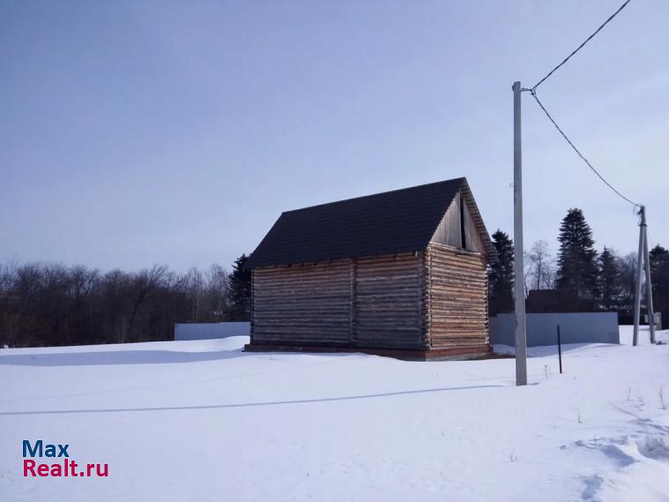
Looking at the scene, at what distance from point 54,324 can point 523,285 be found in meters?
52.0

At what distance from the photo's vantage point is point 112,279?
63243mm

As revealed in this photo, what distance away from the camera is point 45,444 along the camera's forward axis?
7.43m

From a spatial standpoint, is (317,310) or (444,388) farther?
(317,310)

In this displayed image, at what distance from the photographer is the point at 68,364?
19.7m

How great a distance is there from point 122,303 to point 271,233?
110ft

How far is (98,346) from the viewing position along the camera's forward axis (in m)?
33.3

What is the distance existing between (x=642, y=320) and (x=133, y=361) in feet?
181

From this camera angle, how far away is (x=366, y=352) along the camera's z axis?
76.4ft

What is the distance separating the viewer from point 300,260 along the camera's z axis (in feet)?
86.9

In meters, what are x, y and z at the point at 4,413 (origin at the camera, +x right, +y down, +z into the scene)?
(-5.59, 2.75, 9.77)

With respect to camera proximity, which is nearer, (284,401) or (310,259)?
(284,401)

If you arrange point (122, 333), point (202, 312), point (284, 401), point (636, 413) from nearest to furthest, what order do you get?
point (636, 413)
point (284, 401)
point (122, 333)
point (202, 312)

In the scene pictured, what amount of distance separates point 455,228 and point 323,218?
23.6ft

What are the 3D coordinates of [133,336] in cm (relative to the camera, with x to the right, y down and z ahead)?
(-2030, 864, 5805)

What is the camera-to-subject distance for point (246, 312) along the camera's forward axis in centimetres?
6546

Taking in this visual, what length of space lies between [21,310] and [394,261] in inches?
1648

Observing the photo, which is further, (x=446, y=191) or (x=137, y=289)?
(x=137, y=289)

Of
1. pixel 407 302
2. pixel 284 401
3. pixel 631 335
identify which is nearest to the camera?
pixel 284 401

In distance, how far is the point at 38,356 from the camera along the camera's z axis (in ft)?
74.8

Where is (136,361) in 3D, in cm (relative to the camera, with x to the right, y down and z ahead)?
(-739, 411, 2141)

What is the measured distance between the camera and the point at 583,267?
6513cm

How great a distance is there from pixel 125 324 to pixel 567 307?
44.5m
